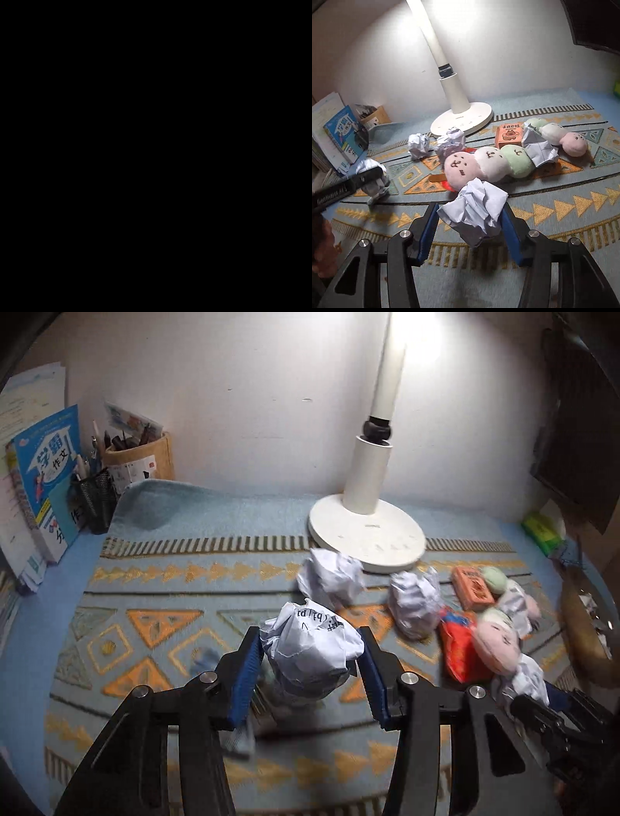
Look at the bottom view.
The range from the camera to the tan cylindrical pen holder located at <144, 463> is 20.8 cm.
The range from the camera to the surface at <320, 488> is 35.0 cm.
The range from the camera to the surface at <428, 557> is 28.4 cm.
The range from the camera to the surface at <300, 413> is 26.6 cm.
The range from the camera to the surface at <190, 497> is 28.2 cm.
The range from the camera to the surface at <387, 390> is 19.5 cm.
